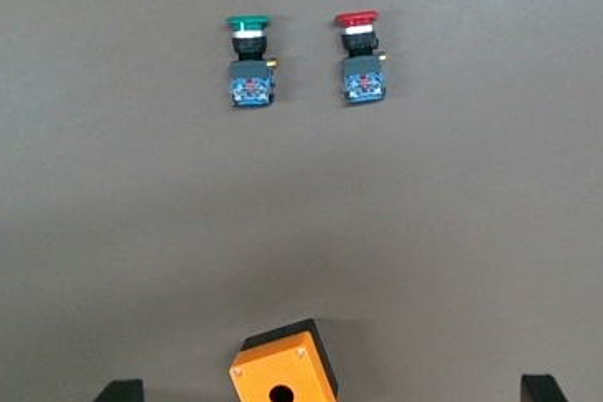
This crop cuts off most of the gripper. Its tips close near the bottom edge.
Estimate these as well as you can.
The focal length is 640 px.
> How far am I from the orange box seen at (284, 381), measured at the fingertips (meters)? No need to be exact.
0.42
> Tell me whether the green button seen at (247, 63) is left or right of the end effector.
left
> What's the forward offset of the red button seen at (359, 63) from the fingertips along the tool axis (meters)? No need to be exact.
0.40
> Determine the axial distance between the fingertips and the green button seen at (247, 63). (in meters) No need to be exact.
0.40
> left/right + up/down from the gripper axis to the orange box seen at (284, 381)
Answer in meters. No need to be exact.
0.07 left / 0.18 down
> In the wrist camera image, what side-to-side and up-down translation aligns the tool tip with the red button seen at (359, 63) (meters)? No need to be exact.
0.00 right / 0.09 up
